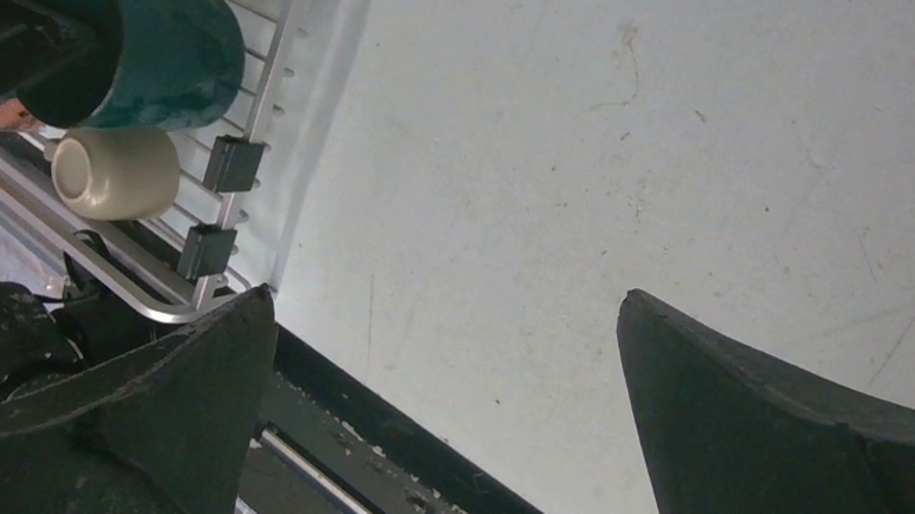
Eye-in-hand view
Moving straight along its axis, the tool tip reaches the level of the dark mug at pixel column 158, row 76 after 174 millimetres.
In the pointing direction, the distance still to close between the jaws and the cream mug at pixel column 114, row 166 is 178 millimetres.
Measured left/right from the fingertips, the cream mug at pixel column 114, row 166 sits 203 millimetres to the left.
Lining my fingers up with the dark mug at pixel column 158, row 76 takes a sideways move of 148 millimetres to the left.
